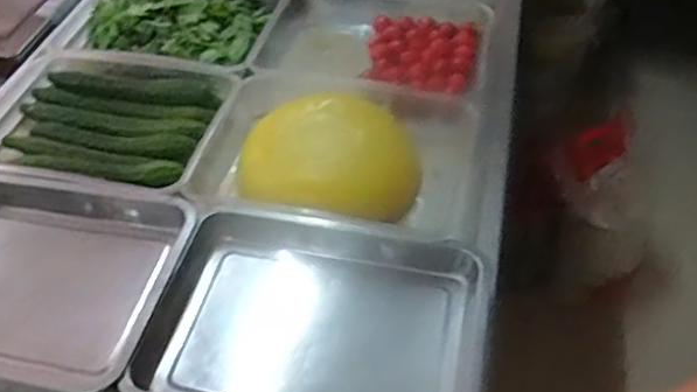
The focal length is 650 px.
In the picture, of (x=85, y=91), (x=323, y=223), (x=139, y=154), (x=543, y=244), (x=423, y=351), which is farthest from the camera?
(x=543, y=244)

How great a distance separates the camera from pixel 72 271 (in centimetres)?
79.4

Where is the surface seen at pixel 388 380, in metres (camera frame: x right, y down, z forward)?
(0.041, 0.192, 0.672)

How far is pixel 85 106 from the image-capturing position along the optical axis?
96.8cm

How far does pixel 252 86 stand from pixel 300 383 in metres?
0.490

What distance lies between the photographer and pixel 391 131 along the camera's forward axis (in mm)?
904

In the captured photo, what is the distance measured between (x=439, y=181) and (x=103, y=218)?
447 mm

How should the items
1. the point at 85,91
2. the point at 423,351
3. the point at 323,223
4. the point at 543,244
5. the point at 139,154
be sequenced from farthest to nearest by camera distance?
the point at 543,244
the point at 85,91
the point at 139,154
the point at 323,223
the point at 423,351

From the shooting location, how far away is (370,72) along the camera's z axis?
1.030m

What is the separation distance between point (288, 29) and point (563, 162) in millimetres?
801

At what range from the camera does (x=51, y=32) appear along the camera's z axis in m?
1.102

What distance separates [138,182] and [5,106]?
31.2cm

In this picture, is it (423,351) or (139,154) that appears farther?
(139,154)

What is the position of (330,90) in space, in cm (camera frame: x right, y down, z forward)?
(-2.6, -15.6, 96.6)

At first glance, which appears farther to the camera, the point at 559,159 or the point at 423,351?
the point at 559,159

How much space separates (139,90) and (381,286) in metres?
0.493

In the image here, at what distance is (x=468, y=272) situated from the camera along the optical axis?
2.452 ft

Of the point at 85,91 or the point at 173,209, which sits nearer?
the point at 173,209

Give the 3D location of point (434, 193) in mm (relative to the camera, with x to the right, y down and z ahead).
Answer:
(115, -4, 872)

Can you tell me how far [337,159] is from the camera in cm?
85.2

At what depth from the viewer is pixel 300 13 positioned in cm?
120.4

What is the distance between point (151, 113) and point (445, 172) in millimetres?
432

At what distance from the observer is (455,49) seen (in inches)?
41.07
